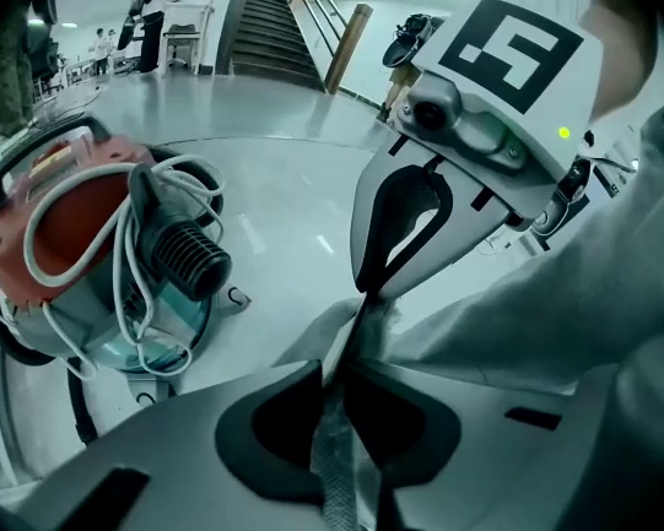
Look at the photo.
<question>Tell me by how much pixel (243, 110) is farther from the camera than pixel (400, 388).</question>
<answer>20.7 inches.</answer>
<question>depth from camera for pixel (210, 152)</question>
<answer>About 14.5 inches.</answer>
<question>How far from the camera would you say pixel (397, 277) is?</question>
<answer>4.7 inches from the camera.</answer>
<question>Need depth of pixel (379, 374) from the camera.</question>
<answer>I'd estimate 3.0 inches.</answer>
<question>How far is pixel (463, 218) from me, looking through this camera?</question>
<answer>About 3.7 inches from the camera.</answer>
